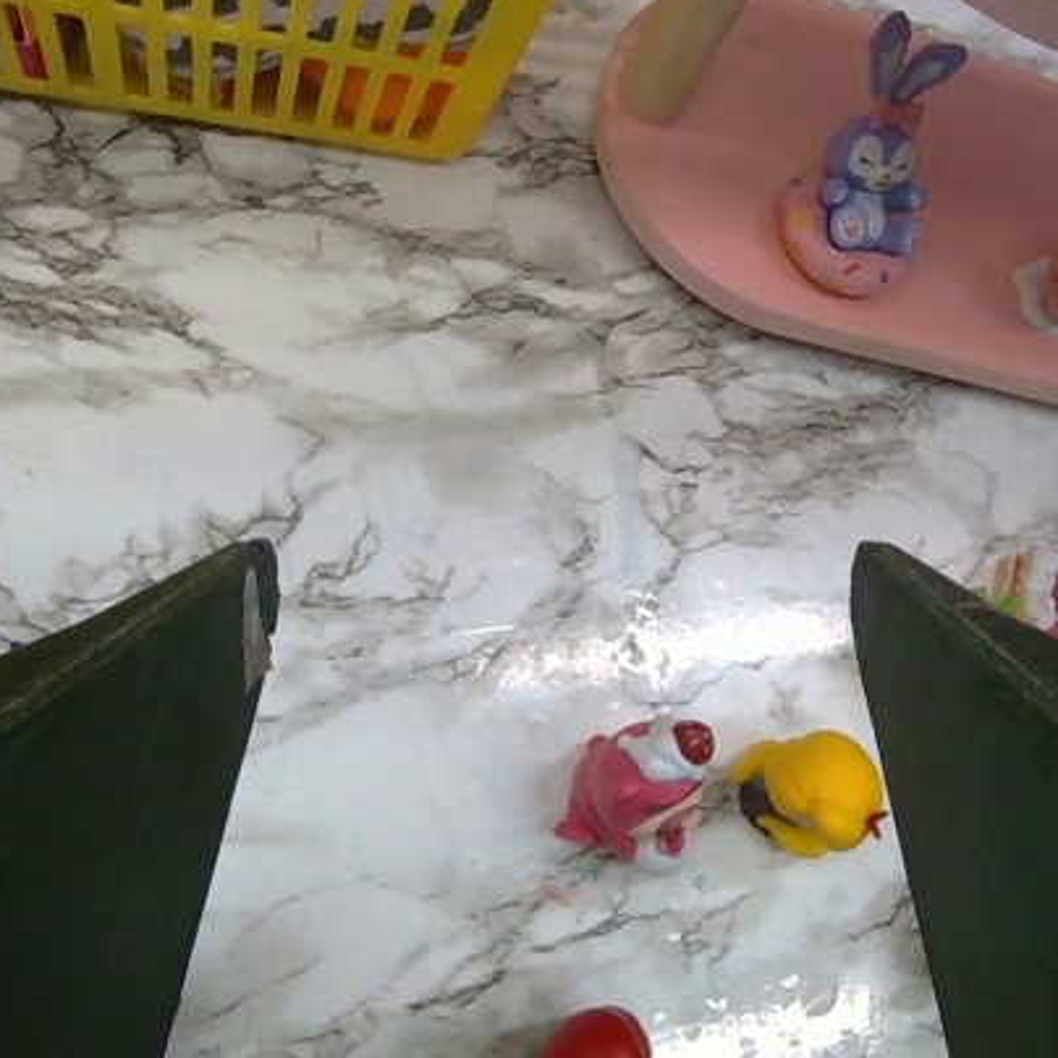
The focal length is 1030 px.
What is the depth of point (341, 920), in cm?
30.7
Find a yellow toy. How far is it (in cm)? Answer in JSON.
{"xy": [810, 794], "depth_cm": 31.6}
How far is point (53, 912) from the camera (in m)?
0.091
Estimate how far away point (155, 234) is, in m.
0.368
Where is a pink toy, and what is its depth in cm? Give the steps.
Pixel: (635, 802)
Edge pixels: (577, 764), (698, 804)
Size in the image = √((698 - 577)² + (804 - 764)²) = 127 px
Actual size ≈ 4.0 cm
Distance from the camera = focal length · actual size / size in the image = 1030 · 4.0 / 127 = 32.4 cm
